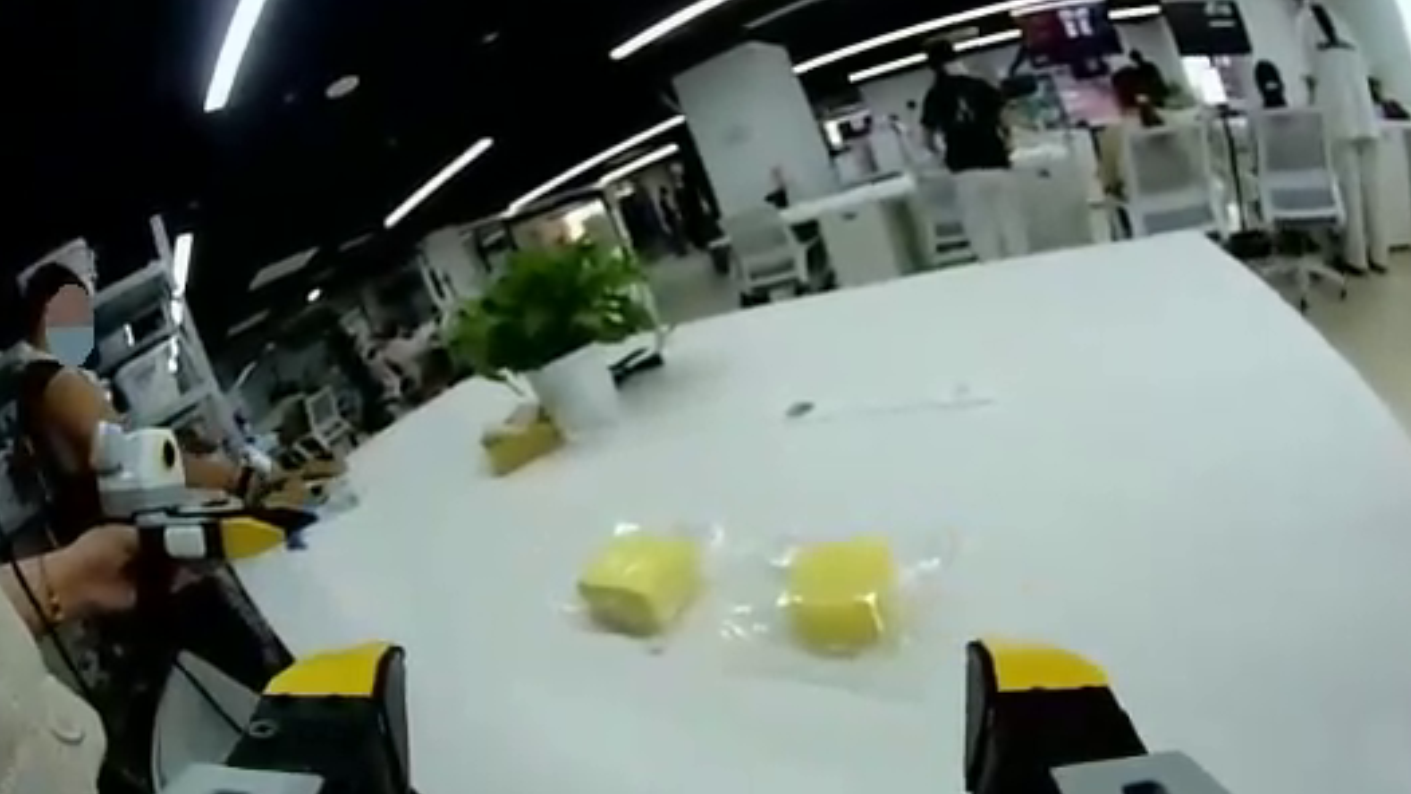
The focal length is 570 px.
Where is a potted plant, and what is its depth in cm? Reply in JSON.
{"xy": [567, 299], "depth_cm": 92.2}
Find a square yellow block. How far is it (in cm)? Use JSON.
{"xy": [639, 580], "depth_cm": 42.8}
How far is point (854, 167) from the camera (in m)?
5.17
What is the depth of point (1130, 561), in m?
0.28
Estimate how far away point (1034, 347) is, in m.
0.61
